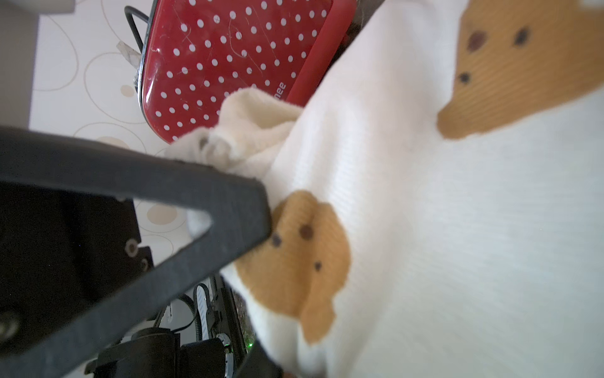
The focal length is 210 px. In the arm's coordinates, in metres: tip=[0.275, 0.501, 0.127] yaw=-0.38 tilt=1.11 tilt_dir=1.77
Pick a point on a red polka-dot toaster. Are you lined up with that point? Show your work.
Red polka-dot toaster: pixel (228, 59)
Spot straight below the gripper: (301, 308)
Gap right in the picture ~ -0.101 m
Gap up in the picture ~ 0.226 m
Picture right, in the arm's axes = (cos(yaw), sin(yaw)) = (cos(-0.38), sin(-0.38)) = (0.929, -0.371)
Picture up, in the arm's axes = (-sin(yaw), cos(yaw)) = (0.371, 0.929)
Move = gap right * picture right + gap up * picture up = -0.101 * (0.929, -0.371) + 0.226 * (0.371, 0.929) = (-0.010, 0.247) m
Target = tip + move = (0.275, 0.501) + (-0.010, 0.247) = (0.265, 0.748) m
Distance to move = sqrt((-0.010)**2 + 0.247**2) = 0.247 m
Lined up (within 0.02 m)? 0.247 >= 0.02, so no
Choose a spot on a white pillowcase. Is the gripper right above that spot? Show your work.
White pillowcase: pixel (457, 229)
Spot straight below the gripper: (301, 308)
Gap right in the picture ~ 0.066 m
Gap up in the picture ~ 0.023 m
Picture right, in the arm's axes = (cos(yaw), sin(yaw)) = (cos(-0.38), sin(-0.38)) = (0.929, -0.371)
Picture up, in the arm's axes = (-sin(yaw), cos(yaw)) = (0.371, 0.929)
Move = gap right * picture right + gap up * picture up = 0.066 * (0.929, -0.371) + 0.023 * (0.371, 0.929) = (0.070, -0.003) m
Target = tip + move = (0.275, 0.501) + (0.070, -0.003) = (0.345, 0.498) m
Distance to move = sqrt(0.070**2 + (-0.003)**2) = 0.070 m
Lined up (within 0.02 m)? 0.070 >= 0.02, so no
